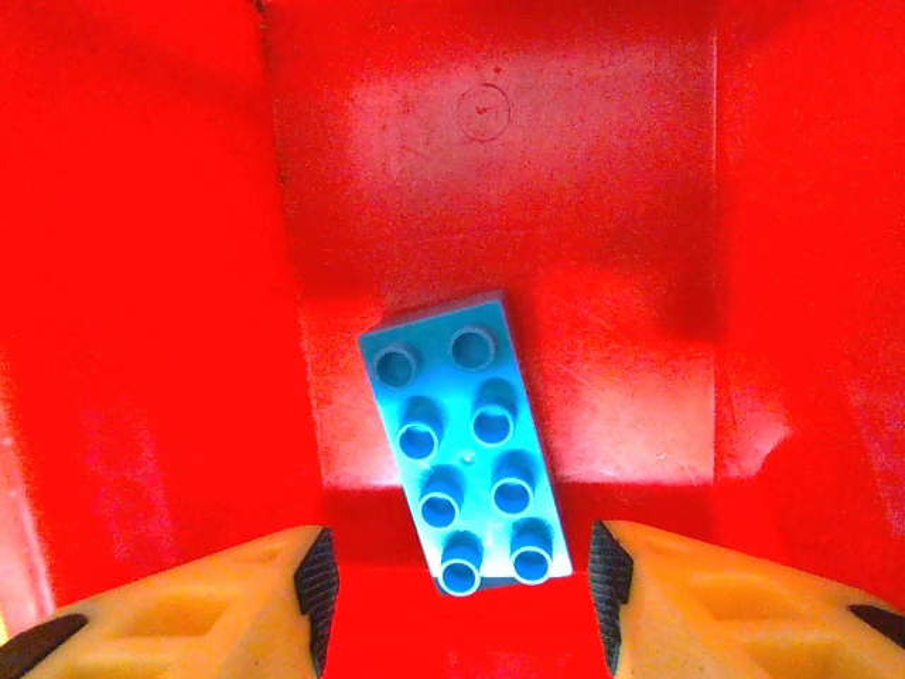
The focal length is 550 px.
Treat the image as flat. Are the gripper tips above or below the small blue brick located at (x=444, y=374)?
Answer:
below
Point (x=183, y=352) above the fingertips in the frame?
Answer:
yes
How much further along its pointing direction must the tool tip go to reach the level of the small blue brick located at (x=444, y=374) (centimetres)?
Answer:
roughly 3.2 cm
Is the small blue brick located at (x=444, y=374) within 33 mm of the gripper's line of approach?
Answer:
yes
